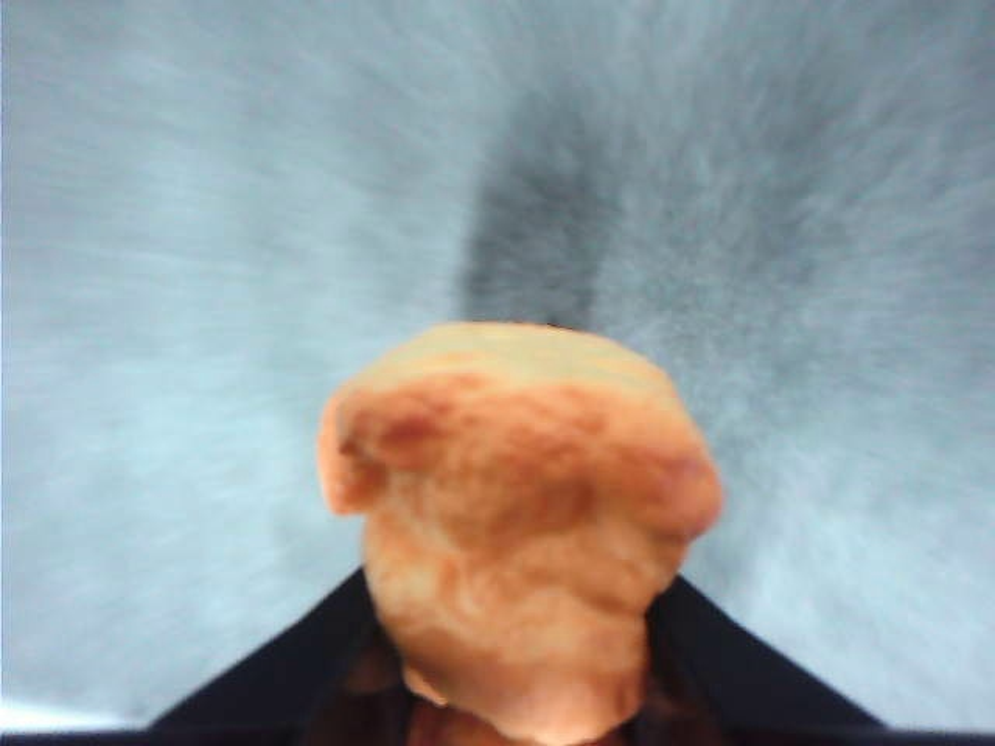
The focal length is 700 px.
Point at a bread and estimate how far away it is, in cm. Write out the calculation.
Pixel: (520, 515)
Opposite edges: (372, 596), (706, 449)
Size in the image = sqrt((706 - 372)^2 + (596 - 449)^2) = 365 px
Real size ≈ 4.2 cm
Distance = focal length * real size / size in the image = 700 * 4.2 / 365 = 8.1 cm
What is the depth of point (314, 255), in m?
0.14
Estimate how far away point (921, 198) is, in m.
0.11
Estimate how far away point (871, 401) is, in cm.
12.7
